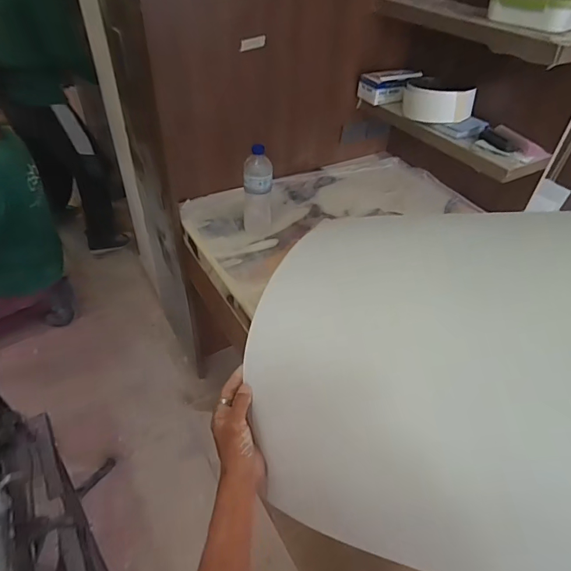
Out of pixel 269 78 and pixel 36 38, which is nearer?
pixel 269 78

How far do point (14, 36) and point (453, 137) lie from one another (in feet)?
6.099

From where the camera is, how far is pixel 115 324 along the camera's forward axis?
78.42 inches

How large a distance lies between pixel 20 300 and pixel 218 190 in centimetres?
109.9

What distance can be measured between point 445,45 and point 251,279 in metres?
0.989

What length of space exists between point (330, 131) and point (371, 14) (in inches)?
14.63

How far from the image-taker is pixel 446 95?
1.115 meters

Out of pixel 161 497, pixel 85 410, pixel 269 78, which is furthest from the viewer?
pixel 85 410

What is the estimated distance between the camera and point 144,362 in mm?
1815

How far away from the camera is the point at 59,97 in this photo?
6.675 ft

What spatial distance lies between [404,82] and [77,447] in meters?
1.625

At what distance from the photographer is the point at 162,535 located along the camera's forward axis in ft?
4.368

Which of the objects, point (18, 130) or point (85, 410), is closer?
point (85, 410)

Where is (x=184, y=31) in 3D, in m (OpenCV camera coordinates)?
(-0.243, -0.616, 0.977)

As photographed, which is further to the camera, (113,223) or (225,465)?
(113,223)

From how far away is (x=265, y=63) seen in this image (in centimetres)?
117.5

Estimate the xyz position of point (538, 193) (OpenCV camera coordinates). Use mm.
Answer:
(827, -301, 1308)

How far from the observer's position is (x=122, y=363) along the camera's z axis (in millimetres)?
1822

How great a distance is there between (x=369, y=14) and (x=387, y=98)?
0.244 metres

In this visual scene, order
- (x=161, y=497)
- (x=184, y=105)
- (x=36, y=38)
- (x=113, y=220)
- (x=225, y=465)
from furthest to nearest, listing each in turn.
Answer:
1. (x=113, y=220)
2. (x=36, y=38)
3. (x=161, y=497)
4. (x=184, y=105)
5. (x=225, y=465)

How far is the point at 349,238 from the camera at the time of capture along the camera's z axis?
2.686 feet

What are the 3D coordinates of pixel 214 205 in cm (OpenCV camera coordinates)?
(-21.8, -24.6, 125.7)

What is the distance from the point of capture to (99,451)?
147.7 cm
